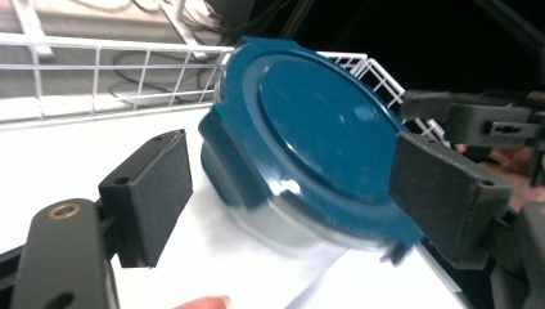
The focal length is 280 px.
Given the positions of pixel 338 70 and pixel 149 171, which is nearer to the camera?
pixel 149 171

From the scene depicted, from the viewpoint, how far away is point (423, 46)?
46.78 inches

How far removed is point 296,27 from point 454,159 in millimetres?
1431

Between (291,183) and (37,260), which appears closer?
(37,260)

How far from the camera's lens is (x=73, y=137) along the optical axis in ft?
1.059

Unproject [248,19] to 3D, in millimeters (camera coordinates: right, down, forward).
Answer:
(-142, -796, 1644)

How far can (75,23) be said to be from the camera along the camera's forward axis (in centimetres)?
134.6

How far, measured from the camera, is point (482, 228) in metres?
0.073

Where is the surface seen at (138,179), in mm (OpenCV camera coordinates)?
(-35, 6, 72)

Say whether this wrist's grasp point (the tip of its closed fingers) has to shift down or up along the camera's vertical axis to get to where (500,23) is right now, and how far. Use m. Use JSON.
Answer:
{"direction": "up", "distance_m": 0.466}

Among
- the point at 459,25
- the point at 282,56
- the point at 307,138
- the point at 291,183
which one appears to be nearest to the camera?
the point at 291,183

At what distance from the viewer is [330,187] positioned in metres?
0.134

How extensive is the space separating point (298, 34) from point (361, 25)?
306 millimetres

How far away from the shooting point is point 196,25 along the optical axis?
1.796 m

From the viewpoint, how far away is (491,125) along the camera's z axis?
166 millimetres

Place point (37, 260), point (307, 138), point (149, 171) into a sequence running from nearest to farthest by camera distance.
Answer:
point (37, 260) → point (149, 171) → point (307, 138)

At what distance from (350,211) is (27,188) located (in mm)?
313

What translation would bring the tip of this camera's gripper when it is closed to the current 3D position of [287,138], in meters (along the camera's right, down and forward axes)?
(0.002, -0.003, 0.029)

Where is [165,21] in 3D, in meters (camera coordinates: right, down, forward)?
(-0.665, -0.825, 1.717)

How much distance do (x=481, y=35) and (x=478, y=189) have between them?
130.1cm

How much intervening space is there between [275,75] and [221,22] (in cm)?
187.6

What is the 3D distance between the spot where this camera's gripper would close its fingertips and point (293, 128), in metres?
0.039

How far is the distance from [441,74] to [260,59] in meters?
1.256

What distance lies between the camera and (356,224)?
0.127 metres

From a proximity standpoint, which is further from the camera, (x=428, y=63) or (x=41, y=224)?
(x=428, y=63)

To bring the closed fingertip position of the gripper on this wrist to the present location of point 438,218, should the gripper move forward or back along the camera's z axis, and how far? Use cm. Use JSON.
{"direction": "back", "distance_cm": 2.5}

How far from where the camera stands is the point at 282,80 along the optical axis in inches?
6.62
